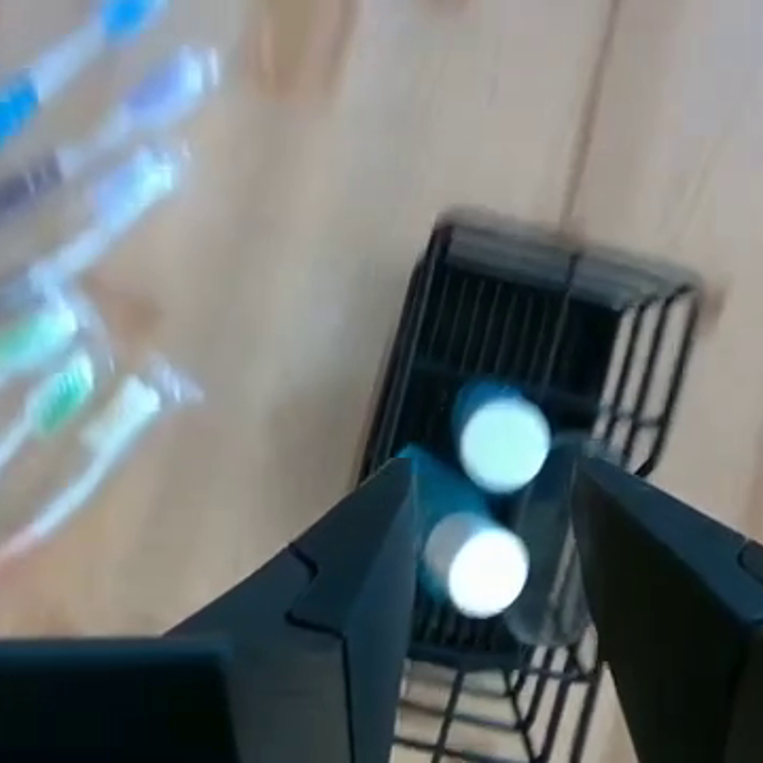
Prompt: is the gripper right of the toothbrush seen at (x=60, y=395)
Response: Yes.

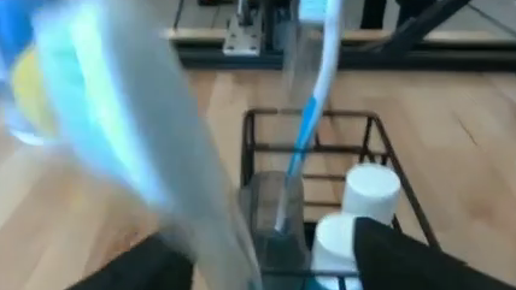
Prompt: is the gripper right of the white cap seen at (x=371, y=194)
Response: No.

